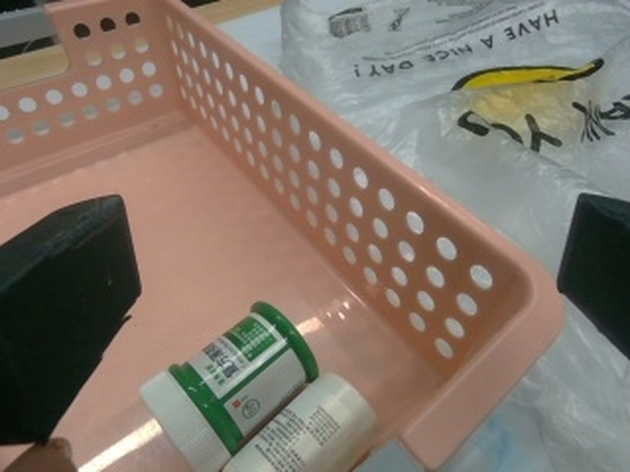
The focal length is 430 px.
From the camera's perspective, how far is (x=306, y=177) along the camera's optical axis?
0.204m

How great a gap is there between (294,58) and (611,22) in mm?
308

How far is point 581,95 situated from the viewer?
0.324 metres

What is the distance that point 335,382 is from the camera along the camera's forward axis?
155 millimetres

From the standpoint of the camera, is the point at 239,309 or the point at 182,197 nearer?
the point at 239,309

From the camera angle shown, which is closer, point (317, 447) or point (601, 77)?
point (317, 447)

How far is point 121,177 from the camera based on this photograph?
26.8 cm

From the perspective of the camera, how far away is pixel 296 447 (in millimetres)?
139

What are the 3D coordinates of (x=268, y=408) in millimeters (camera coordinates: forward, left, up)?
(153, 16, -62)

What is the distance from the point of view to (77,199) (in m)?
0.256

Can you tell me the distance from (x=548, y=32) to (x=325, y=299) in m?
0.359

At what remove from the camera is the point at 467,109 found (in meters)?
0.317

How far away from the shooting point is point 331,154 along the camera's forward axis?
0.582ft

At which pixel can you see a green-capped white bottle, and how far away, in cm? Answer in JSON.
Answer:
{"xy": [231, 384], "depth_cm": 14.7}

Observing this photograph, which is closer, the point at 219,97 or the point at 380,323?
the point at 380,323

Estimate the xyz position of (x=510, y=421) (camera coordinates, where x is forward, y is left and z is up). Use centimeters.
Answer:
(17.3, -8.1, -7.7)

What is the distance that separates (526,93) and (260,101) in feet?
0.750

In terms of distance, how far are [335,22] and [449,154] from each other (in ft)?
0.688
